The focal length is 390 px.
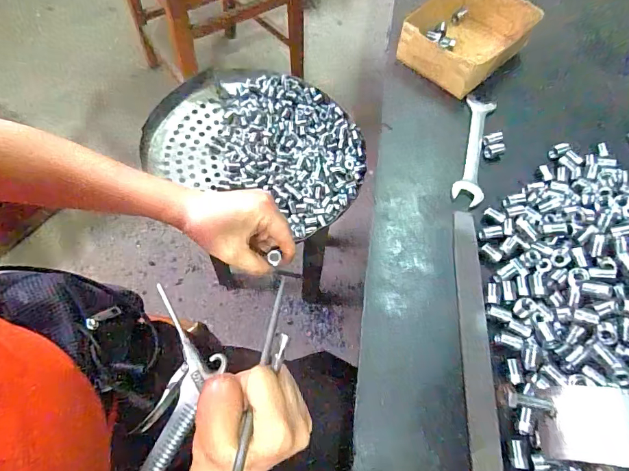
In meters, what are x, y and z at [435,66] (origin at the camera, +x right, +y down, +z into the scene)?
(0.152, -0.212, 0.483)

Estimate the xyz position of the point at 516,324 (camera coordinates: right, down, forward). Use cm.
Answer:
(18.3, 8.1, 35.0)

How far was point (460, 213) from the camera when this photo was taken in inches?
16.26

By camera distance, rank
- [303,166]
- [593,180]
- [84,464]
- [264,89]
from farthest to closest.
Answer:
1. [264,89]
2. [303,166]
3. [593,180]
4. [84,464]

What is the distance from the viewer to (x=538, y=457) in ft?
0.98

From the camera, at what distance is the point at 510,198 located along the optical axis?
422 millimetres

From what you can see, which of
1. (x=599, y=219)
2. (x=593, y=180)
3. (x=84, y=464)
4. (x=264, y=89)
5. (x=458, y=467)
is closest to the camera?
(x=458, y=467)

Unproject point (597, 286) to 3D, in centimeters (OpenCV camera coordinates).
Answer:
(24.6, 4.4, 33.4)

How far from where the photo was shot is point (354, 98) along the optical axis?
1.38 metres

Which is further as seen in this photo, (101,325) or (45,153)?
(101,325)

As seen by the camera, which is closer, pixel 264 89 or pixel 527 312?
pixel 527 312

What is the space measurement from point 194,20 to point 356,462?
1.04 m

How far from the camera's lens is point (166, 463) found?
1.155 feet

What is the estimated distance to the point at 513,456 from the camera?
0.976ft

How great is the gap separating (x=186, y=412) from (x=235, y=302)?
23.74 inches

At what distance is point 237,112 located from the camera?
2.428 ft

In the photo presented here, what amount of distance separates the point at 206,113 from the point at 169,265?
0.44 meters

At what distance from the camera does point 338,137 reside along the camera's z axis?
2.323ft

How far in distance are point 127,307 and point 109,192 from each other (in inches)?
5.79

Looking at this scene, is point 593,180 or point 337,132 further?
point 337,132

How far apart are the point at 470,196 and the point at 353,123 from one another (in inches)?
13.85

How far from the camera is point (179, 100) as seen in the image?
0.73m

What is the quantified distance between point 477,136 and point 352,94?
99.3 centimetres
